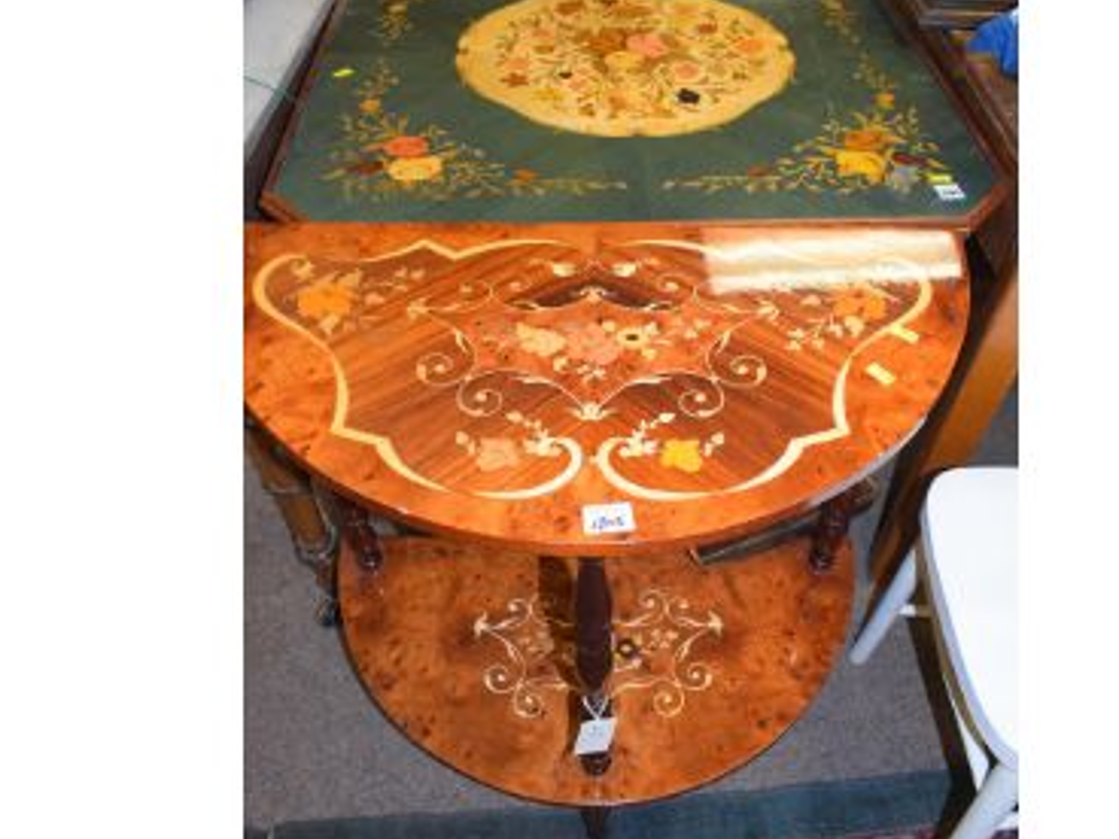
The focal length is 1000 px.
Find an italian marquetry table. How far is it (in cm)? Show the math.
Pixel: (621, 89)
Edge pixels: (305, 83), (956, 107)
Size in pixels = sqrt((956 - 305)**2 + (107 - 83)**2) = 651 px
Physical size ~ 72.5 cm
Depth = focal length * physical size / size in pixels = 1000 * 72.5 / 651 = 111.4 cm
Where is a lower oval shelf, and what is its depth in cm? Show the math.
Pixel: (658, 685)
Edge pixels: (348, 649), (828, 667)
Size in pixels = sqrt((828 - 348)**2 + (667 - 649)**2) = 480 px
Physical size ~ 54.2 cm
Depth = focal length * physical size / size in pixels = 1000 * 54.2 / 480 = 112.9 cm
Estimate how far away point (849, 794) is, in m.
1.162
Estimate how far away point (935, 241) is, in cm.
94.1
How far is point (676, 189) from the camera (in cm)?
98.1
